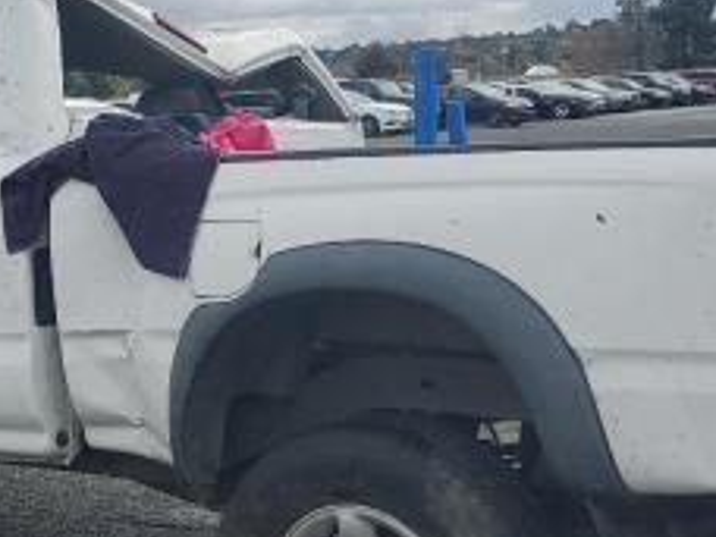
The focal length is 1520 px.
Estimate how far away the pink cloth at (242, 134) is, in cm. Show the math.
Edges: (199, 136), (274, 134)
Real span ~ 22.6 cm
Span in the image = sqrt((274 - 199)**2 + (136 - 134)**2) = 75 px
Distance = focal length * real span / span in the image = 1520 * 22.6 / 75 = 458.0 cm
